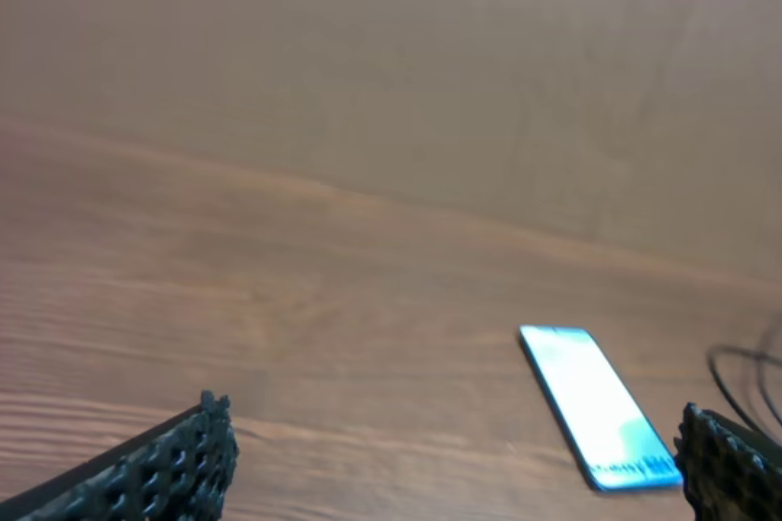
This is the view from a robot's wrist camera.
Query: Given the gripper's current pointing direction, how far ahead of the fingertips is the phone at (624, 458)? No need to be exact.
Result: 16 centimetres more.
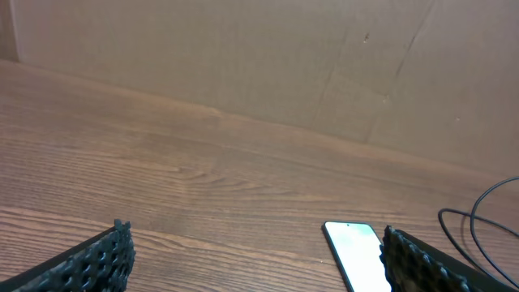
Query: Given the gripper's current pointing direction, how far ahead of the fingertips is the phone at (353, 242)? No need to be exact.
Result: 18 centimetres more.
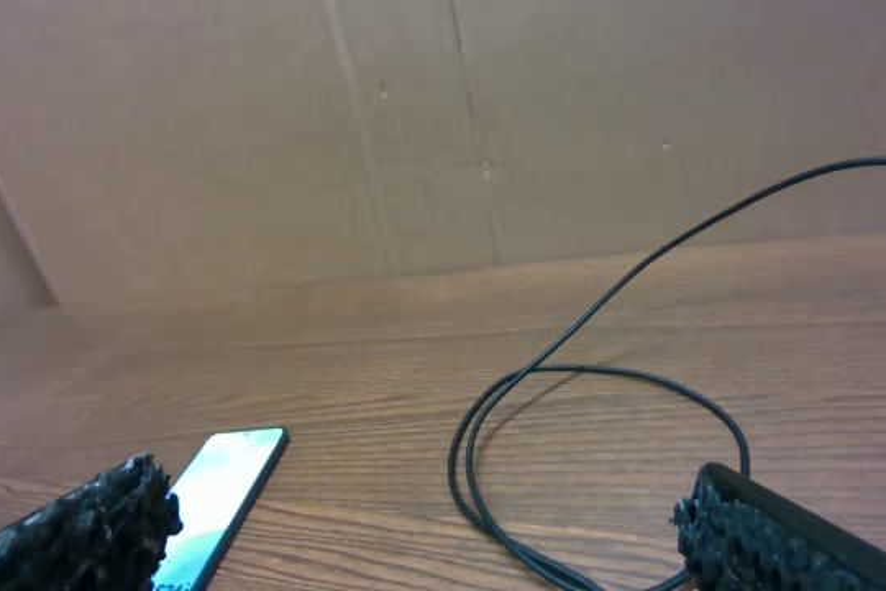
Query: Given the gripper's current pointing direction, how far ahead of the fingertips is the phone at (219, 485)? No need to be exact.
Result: 22 centimetres more.
